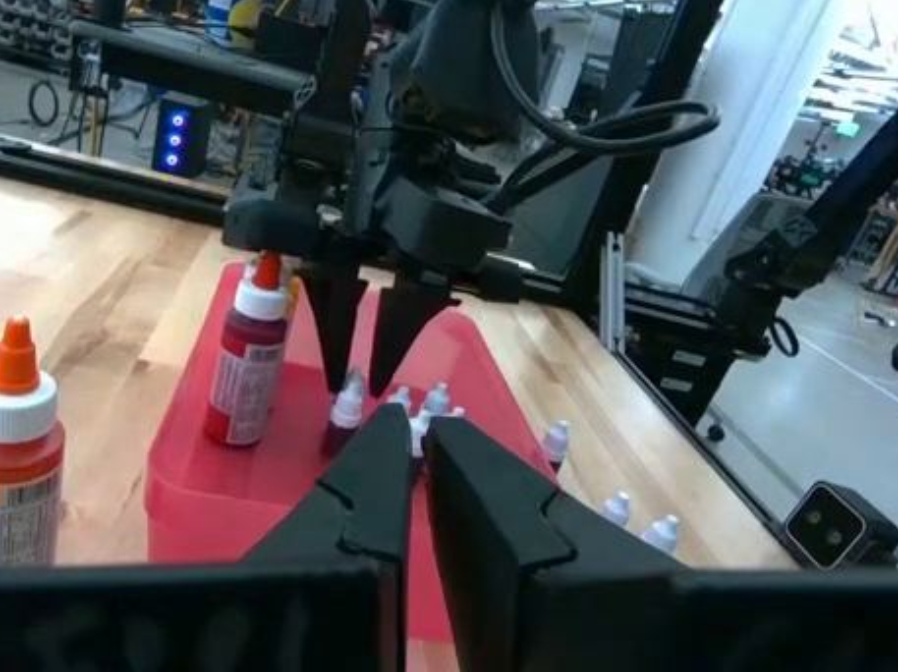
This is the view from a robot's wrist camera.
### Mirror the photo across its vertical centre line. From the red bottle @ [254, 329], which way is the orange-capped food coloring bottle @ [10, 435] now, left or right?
right

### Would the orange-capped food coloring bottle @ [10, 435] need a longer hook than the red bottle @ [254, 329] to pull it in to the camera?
no

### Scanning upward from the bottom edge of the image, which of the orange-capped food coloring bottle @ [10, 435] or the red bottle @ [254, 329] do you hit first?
the orange-capped food coloring bottle

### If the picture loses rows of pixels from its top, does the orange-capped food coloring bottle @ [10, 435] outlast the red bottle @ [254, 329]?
yes

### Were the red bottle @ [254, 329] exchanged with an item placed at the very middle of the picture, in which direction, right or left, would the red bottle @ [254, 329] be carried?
right

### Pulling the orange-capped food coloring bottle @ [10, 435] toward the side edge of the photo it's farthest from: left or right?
right

